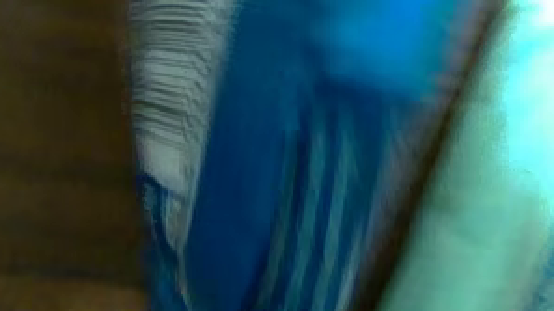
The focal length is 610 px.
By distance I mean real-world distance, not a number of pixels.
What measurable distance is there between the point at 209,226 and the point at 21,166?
0.036 metres

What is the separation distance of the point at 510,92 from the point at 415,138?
0.027m

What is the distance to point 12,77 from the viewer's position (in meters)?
0.108

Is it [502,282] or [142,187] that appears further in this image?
[502,282]

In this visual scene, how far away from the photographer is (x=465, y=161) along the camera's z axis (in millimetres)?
158

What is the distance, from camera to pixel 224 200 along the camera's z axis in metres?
0.108

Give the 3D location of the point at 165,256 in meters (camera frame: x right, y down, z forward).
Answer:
(-0.022, 0.020, 0.117)

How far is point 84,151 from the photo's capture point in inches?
4.53

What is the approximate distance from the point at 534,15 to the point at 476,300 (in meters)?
0.080

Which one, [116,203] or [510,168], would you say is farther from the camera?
[510,168]

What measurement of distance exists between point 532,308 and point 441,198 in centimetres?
3.5

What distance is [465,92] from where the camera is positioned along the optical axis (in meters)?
0.174

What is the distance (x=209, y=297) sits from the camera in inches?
3.91

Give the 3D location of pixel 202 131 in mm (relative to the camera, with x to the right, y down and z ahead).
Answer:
(-14, -5, 116)

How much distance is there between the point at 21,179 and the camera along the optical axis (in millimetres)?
109

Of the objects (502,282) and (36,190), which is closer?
(36,190)

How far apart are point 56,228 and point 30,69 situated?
0.030m

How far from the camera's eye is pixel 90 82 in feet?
0.380

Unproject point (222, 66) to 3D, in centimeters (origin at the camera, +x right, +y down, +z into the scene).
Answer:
(-1.1, -1.8, 11.9)

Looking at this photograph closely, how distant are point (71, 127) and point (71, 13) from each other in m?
0.022

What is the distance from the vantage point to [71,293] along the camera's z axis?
0.372ft
